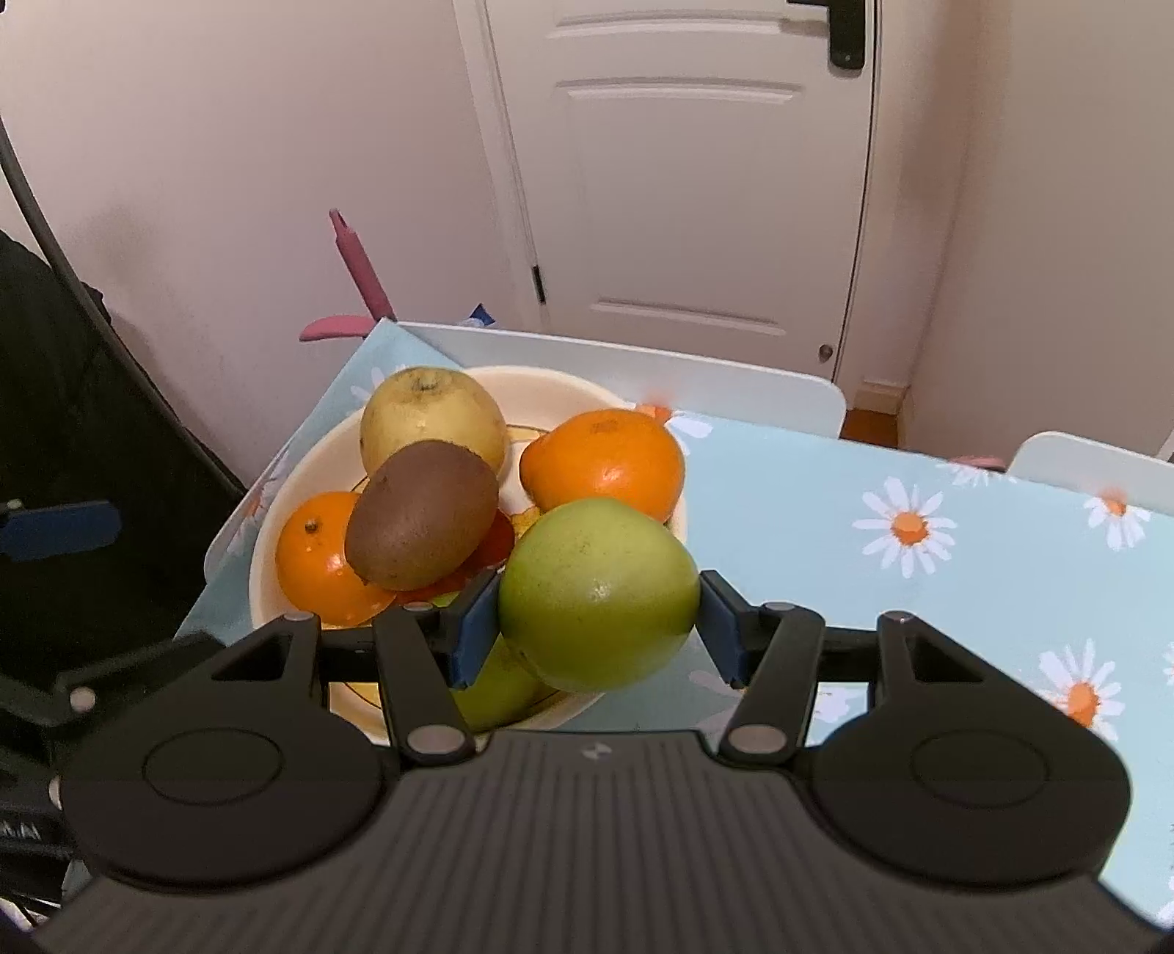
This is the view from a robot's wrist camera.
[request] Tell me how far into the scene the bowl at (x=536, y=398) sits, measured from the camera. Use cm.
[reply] 28.4
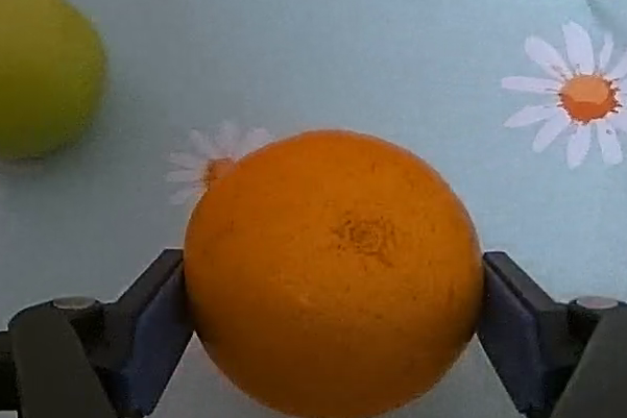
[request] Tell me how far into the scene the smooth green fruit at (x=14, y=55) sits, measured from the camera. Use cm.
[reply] 20.5
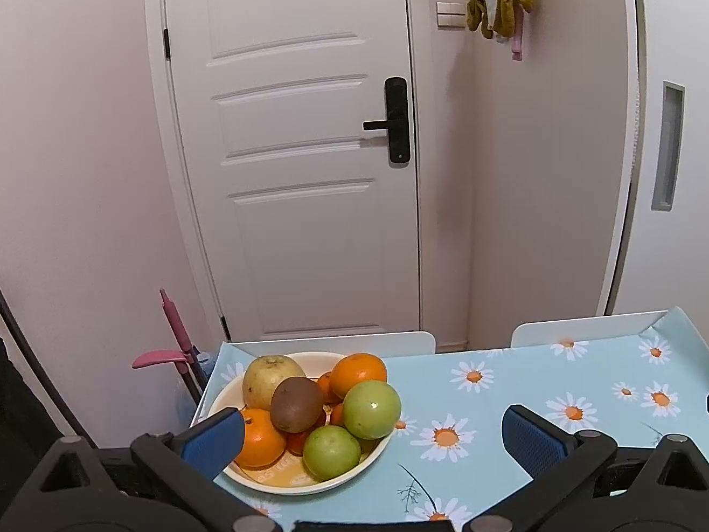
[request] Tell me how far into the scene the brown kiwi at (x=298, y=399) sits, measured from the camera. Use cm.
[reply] 37.0
